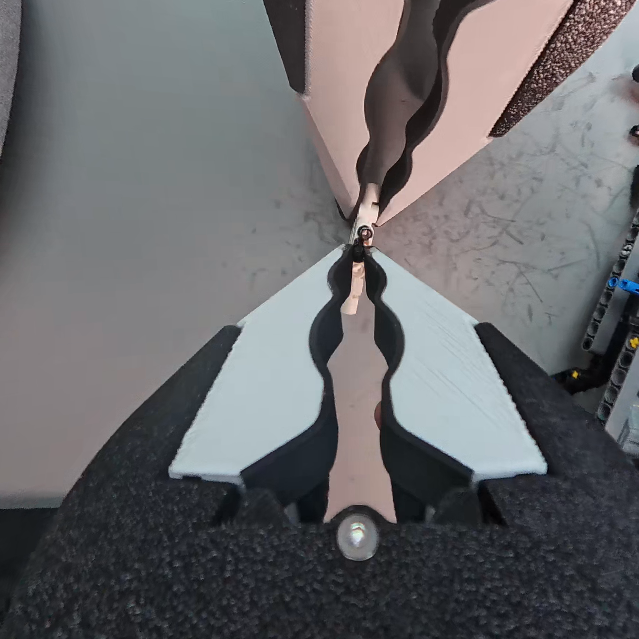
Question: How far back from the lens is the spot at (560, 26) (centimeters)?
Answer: Its depth is about 8.5 cm.

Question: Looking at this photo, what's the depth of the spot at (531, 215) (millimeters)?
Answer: Maybe 173 mm.

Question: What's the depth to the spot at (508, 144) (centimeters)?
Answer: About 16.2 cm.

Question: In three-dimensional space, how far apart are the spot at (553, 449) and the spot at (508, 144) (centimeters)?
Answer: Close to 14.9 cm.

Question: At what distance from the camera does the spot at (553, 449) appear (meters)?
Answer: Estimated at 0.065 m.

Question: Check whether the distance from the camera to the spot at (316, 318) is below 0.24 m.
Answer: yep

